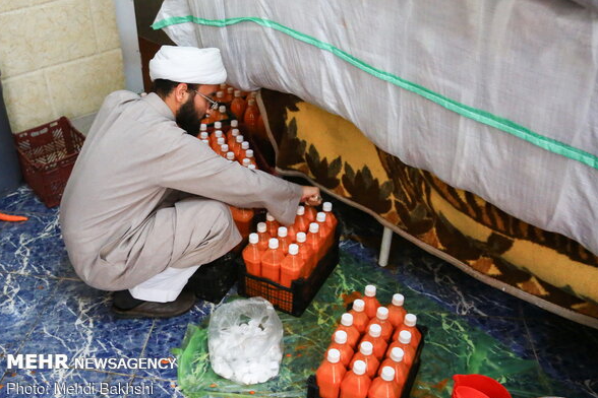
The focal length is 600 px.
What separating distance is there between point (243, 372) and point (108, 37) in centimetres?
221

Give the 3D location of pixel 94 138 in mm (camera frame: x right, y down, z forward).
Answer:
(-769, -227, 2242)

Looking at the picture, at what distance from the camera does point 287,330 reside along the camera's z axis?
2.42 meters

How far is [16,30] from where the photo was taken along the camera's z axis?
3085mm

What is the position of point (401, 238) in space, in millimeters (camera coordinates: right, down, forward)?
(503, 193, 2929)

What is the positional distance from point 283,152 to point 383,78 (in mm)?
868

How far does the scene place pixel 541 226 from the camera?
75.6 inches

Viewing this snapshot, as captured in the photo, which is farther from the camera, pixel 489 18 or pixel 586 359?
pixel 586 359

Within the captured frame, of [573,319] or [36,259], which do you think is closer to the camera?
[573,319]

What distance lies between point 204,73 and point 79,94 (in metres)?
1.54

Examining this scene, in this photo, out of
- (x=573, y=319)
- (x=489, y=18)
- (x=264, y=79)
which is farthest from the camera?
(x=264, y=79)

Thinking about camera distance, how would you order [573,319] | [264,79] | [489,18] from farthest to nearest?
[264,79]
[573,319]
[489,18]

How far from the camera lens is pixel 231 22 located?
2618 millimetres

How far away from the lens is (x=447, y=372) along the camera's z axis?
2295mm

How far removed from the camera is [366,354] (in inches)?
76.6

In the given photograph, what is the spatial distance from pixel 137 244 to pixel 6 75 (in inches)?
60.1

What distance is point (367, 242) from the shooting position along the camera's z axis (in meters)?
2.90

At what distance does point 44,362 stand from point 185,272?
623mm

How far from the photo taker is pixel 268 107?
284 cm

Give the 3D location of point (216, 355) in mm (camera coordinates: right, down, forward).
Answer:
(-313, 593, 2252)

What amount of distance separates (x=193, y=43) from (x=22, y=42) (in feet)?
3.25

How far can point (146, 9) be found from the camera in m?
3.45
